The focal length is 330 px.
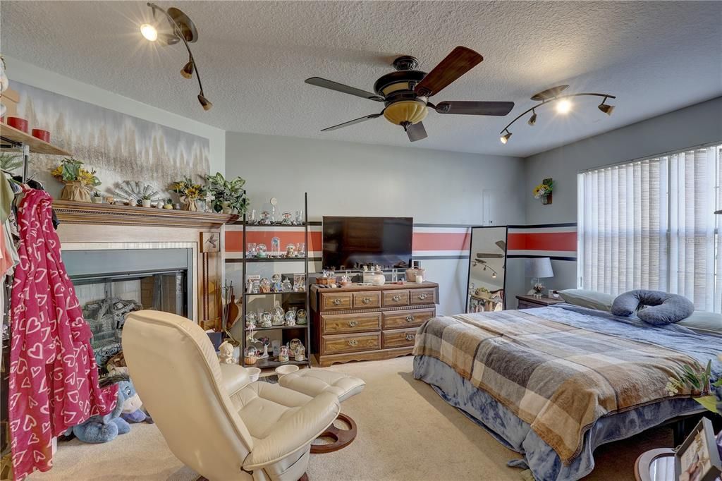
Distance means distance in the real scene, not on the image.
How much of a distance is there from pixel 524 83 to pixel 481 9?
42.4 inches

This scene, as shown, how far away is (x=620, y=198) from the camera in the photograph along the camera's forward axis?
3818mm

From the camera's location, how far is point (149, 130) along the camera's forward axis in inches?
122

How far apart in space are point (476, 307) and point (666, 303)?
2.09m

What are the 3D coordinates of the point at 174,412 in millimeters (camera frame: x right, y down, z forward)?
(-790, 730, 1378)

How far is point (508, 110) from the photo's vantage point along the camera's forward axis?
7.27 feet

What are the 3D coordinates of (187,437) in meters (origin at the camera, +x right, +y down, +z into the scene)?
(-0.75, 0.85, 1.40)

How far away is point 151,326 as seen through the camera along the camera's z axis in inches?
52.2

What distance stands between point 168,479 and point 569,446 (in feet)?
7.19

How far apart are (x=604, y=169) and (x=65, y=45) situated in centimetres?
527

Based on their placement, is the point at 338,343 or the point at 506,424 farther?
the point at 338,343

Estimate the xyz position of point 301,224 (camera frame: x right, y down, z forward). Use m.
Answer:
(-0.68, -0.18, 3.73)

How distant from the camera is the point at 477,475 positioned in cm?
190

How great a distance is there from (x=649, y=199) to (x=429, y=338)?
2868 millimetres

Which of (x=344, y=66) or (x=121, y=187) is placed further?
(x=121, y=187)

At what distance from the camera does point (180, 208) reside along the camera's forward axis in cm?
329

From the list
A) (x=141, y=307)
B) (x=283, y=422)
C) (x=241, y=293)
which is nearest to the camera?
(x=283, y=422)

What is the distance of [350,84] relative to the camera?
8.72 ft

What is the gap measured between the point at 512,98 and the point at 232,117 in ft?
8.94

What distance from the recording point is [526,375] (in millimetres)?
2020

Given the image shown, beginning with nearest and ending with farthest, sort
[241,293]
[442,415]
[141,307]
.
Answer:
[442,415] < [141,307] < [241,293]

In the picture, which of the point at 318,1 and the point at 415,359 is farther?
the point at 415,359

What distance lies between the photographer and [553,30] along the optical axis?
1.99 m
